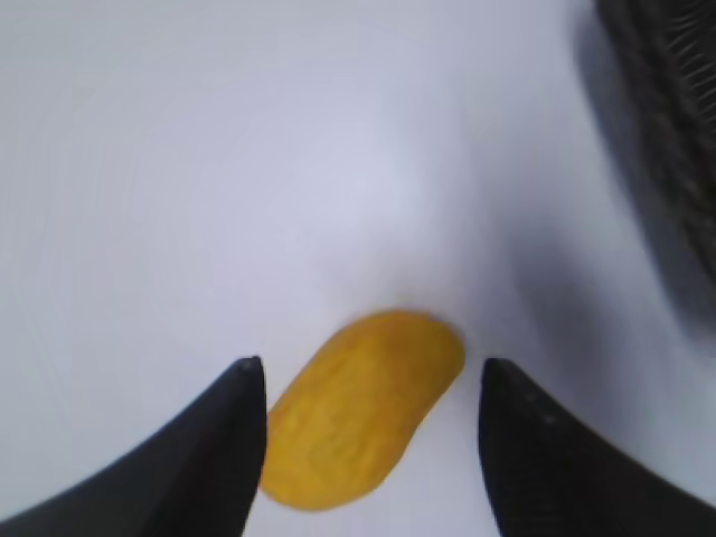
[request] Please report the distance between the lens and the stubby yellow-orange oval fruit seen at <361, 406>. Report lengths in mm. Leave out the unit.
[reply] 233
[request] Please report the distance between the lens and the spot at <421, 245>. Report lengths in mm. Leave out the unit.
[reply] 274
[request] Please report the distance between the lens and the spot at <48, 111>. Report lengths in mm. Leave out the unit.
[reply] 286
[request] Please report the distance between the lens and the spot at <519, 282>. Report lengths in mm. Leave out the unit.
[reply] 271
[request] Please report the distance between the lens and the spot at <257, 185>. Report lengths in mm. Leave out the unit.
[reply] 279
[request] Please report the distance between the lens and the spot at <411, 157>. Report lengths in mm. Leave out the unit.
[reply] 273
